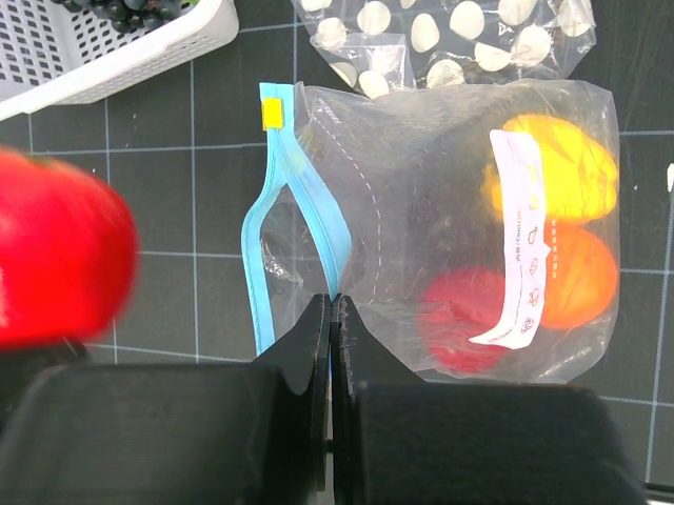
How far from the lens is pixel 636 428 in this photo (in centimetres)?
34.1

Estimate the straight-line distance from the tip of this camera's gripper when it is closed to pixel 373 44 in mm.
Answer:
282

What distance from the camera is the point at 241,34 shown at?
1.284 ft

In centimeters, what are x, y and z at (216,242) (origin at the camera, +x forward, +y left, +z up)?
(41.8, 12.4, 1.0)

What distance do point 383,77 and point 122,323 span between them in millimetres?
375

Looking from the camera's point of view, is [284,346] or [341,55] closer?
[284,346]

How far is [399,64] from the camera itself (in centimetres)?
34.2

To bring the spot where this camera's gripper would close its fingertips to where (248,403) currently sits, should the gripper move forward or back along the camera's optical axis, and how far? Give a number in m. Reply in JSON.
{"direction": "back", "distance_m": 0.117}

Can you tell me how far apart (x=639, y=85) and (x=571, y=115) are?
5.5 centimetres

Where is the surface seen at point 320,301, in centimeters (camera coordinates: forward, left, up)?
(13.1, 0.6, -1.6)

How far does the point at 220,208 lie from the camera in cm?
41.3

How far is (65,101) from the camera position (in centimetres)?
39.6

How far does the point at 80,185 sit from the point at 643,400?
42.2cm

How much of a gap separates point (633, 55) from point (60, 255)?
1.315 feet

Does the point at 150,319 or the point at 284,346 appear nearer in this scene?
the point at 284,346

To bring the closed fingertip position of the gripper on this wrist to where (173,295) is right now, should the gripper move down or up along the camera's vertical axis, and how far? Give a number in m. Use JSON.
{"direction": "down", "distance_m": 0.028}

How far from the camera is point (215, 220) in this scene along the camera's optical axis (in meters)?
0.42

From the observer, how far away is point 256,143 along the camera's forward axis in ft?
1.31

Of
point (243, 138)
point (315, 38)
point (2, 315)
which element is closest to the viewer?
point (2, 315)

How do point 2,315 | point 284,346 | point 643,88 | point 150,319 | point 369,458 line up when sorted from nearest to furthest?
point 369,458 → point 284,346 → point 2,315 → point 643,88 → point 150,319

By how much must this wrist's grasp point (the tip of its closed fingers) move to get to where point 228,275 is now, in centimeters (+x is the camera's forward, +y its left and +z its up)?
(26.9, 10.9, -0.5)

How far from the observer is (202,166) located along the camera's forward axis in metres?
0.41

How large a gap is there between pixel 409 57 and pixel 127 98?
0.956ft

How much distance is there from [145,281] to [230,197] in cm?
13.6

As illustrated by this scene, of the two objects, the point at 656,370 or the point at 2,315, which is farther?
the point at 656,370

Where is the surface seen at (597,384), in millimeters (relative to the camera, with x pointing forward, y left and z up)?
(345, -219, -112)

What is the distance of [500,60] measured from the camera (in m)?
0.33
